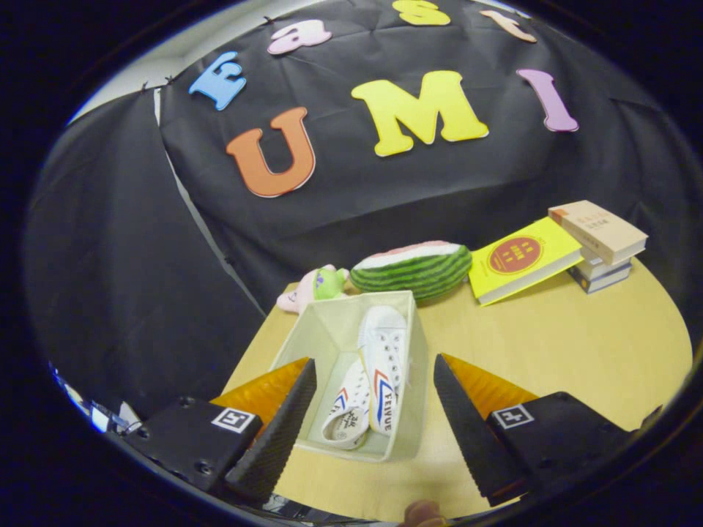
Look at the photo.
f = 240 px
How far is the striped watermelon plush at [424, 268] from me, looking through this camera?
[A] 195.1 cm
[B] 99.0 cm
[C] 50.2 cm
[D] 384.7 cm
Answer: C
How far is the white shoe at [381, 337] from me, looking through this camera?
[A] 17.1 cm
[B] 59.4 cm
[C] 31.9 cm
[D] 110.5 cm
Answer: C
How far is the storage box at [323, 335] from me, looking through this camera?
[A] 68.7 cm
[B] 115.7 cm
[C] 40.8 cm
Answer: C
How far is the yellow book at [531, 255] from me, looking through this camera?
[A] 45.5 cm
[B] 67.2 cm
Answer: A
